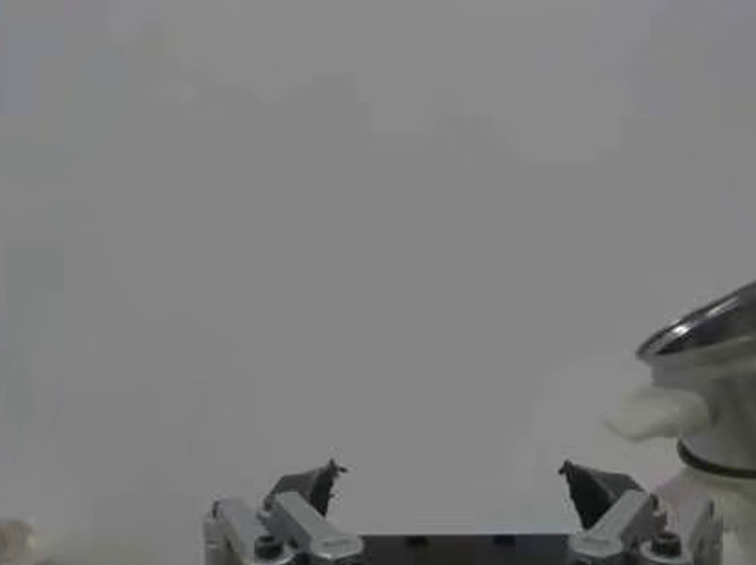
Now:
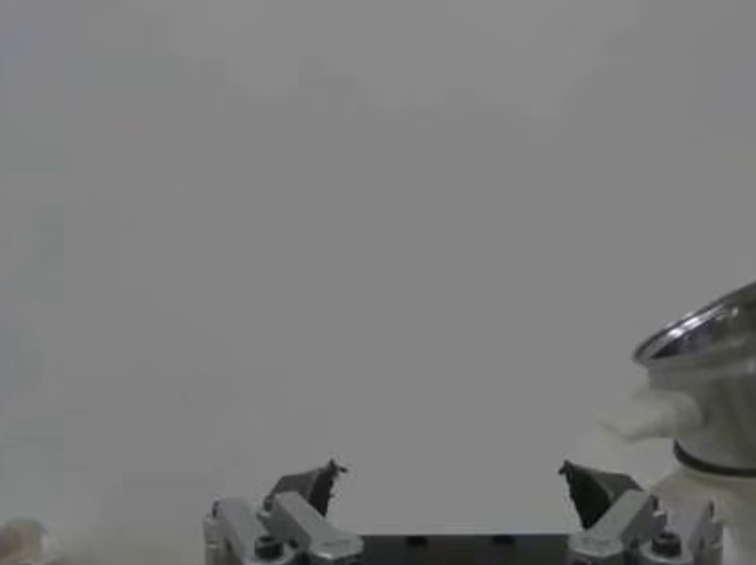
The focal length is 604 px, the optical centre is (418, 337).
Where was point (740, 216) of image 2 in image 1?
[744, 213]
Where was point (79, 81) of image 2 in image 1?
[70, 72]
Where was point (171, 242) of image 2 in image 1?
[162, 237]
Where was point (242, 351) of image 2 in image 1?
[235, 349]
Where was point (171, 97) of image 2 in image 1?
[163, 89]
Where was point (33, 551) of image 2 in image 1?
[19, 552]
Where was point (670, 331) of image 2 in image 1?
[675, 329]
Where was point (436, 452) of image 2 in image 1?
[432, 453]
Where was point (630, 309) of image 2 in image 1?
[632, 308]
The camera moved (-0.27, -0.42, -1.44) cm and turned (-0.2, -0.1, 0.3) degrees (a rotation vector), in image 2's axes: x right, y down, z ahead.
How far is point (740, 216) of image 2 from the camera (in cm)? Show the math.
Same point in image 1: (744, 213)
Lens distortion: small
With the camera's turn undone = (744, 213) rotated by (0.2, 0.1, -0.3) degrees = (745, 209)
Disparity in y = 209 - 216 = -7 px, too small to triangulate
Estimated depth: about 60.1 cm
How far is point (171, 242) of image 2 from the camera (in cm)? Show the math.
Same point in image 1: (162, 237)
Lens distortion: small
With the camera's turn undone = (162, 237) rotated by (0.2, 0.1, -0.3) degrees = (163, 236)
Disparity in x = 163 - 171 = -8 px, too small to triangulate
Estimated depth: about 65.9 cm
